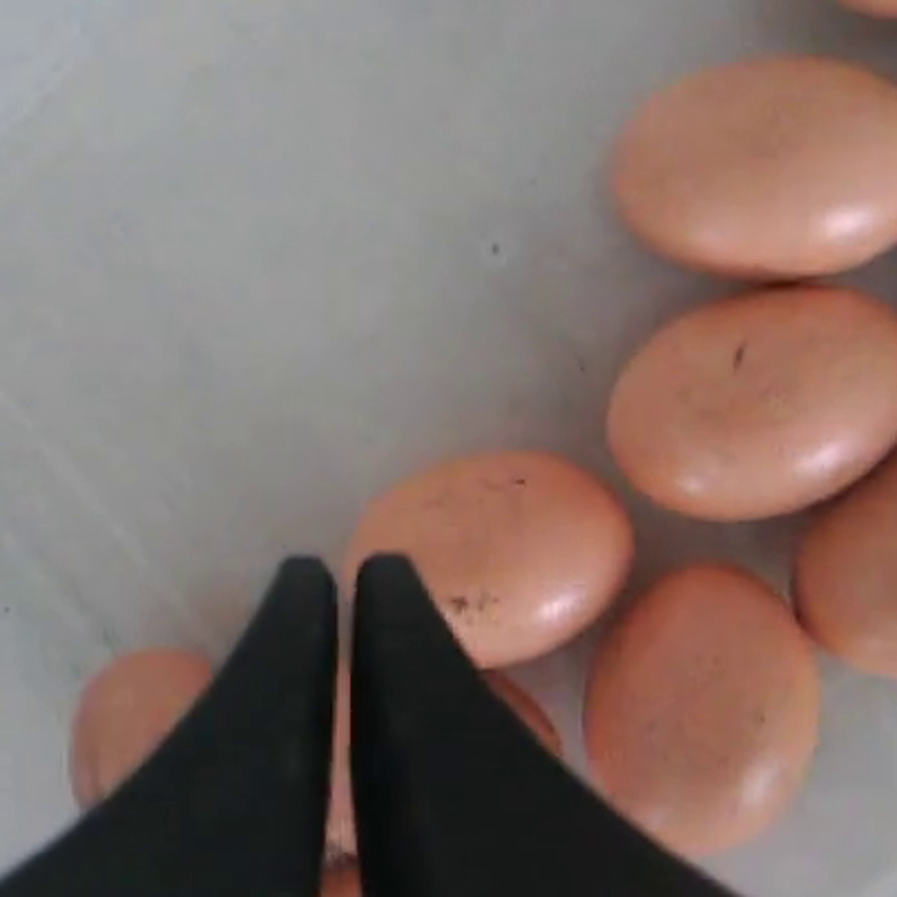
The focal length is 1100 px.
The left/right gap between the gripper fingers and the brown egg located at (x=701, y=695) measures 6.6 cm to the right.
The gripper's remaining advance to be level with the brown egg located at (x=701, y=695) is 6.8 cm.
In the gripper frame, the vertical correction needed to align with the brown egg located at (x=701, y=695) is 6.1 cm down.
